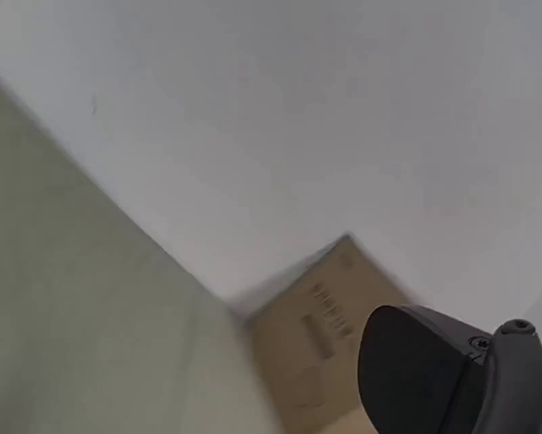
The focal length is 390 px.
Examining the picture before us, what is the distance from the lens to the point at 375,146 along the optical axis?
4.331 feet

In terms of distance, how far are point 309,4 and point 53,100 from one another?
0.847 m

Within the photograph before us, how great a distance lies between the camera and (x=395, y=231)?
148.9 centimetres

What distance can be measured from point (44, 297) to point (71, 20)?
0.806 meters

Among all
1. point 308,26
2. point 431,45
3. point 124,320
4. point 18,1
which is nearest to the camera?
point 124,320

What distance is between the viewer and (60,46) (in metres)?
0.909

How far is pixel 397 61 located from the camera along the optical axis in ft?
4.024

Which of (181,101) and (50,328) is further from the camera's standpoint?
(181,101)

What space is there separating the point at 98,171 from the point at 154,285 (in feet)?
1.334

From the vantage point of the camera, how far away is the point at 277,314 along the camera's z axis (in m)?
1.371

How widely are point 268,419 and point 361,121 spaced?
939mm

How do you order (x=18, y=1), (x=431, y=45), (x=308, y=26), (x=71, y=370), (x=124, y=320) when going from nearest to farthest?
(x=71, y=370), (x=124, y=320), (x=18, y=1), (x=308, y=26), (x=431, y=45)

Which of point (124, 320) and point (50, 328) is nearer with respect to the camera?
point (50, 328)

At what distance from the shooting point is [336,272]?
4.361 feet

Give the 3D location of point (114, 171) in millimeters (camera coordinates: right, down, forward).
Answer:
(-471, -130, 1100)

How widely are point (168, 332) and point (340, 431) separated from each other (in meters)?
0.511

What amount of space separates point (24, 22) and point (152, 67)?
421 mm

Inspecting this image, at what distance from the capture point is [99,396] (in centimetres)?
51.8

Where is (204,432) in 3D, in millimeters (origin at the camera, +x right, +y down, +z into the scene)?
(-97, 423, 689)

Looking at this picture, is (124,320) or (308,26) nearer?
(124,320)

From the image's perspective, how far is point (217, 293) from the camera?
1378mm

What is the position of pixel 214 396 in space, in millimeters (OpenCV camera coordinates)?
(-100, 409, 825)

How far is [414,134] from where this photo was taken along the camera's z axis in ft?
4.429
